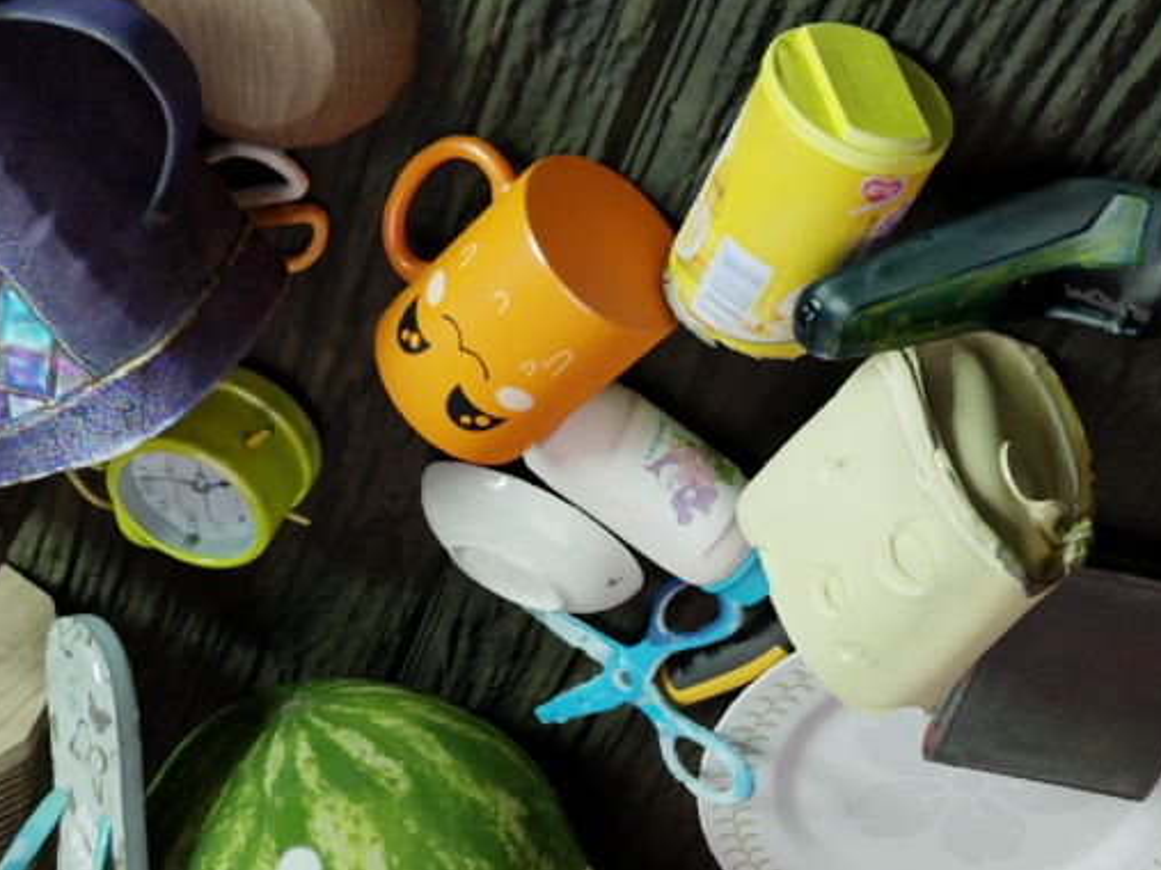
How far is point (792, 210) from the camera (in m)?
0.69
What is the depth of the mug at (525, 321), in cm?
78.6
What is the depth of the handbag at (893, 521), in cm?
79.0
